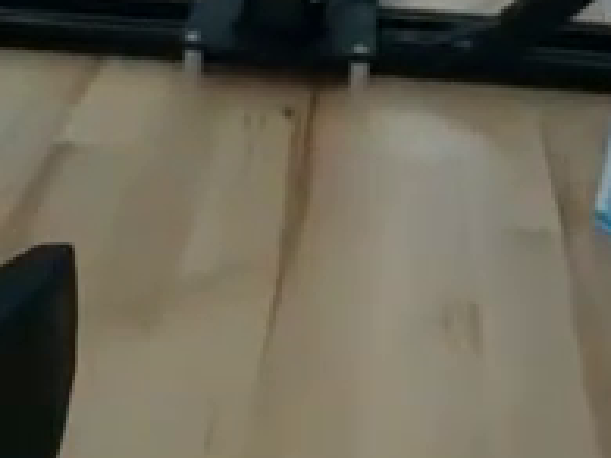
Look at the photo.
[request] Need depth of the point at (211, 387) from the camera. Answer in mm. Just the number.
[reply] 418
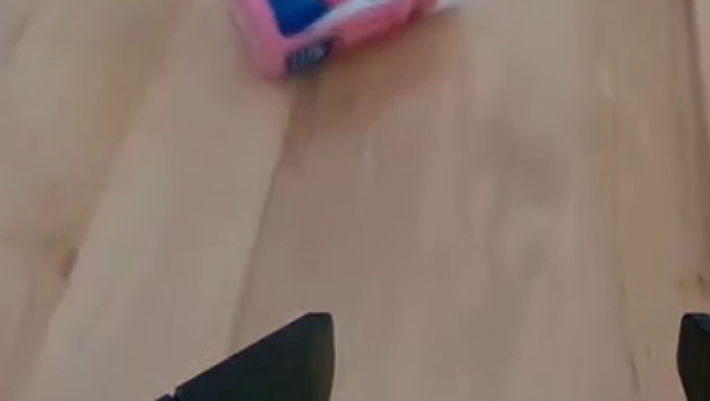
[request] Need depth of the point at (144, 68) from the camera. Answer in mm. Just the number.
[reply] 222
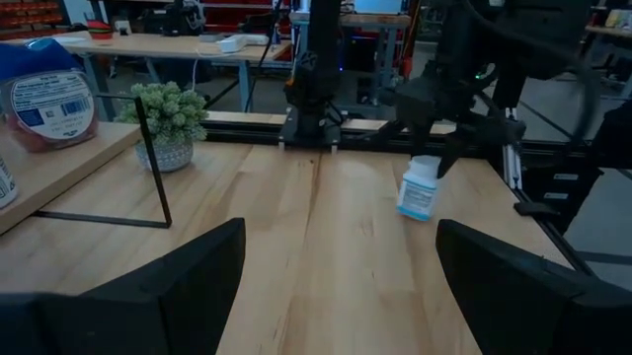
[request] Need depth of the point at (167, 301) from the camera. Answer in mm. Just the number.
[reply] 59
